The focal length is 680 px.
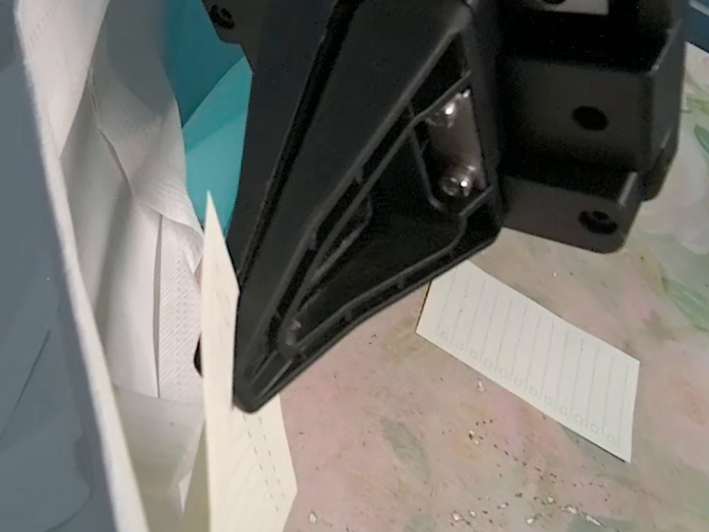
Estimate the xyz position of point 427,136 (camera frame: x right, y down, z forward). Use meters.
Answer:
(0.014, -0.027, 0.154)

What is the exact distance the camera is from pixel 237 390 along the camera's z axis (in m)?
0.140

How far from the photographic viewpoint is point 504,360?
460 mm

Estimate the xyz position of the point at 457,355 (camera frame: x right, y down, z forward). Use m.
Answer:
(0.056, 0.049, 0.447)

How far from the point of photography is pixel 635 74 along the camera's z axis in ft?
0.455

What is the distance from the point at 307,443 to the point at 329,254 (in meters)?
0.240

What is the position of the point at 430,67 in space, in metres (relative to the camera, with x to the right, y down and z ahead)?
(0.013, -0.035, 0.133)

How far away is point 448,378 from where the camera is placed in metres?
0.436

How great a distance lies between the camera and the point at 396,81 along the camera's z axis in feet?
0.437

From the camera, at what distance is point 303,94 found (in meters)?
0.141

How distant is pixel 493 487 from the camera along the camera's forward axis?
1.367 feet

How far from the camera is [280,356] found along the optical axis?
14.8 centimetres

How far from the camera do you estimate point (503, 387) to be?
0.451m

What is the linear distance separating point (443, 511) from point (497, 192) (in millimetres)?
269
